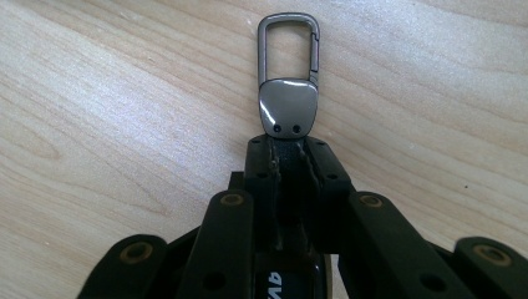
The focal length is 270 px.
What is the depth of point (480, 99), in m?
0.102
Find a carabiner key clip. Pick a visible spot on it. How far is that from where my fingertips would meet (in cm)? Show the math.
Where the fingertips would meet: at (285, 165), depth ≈ 11.2 cm
Carabiner key clip: at (288, 95), depth ≈ 8.2 cm
Ahead = object depth - fingertip depth = 8.2 - 11.2 = -3.0 cm
Right of the fingertips ≈ -0.1 cm
Down from the fingertips ≈ -2.3 cm
Total distance = √(ahead² + right² + down²) = √((-3.0)² + (-0.1)² + (-2.3)²) = 3.8 cm
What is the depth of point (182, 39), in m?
0.097
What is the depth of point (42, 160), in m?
0.109
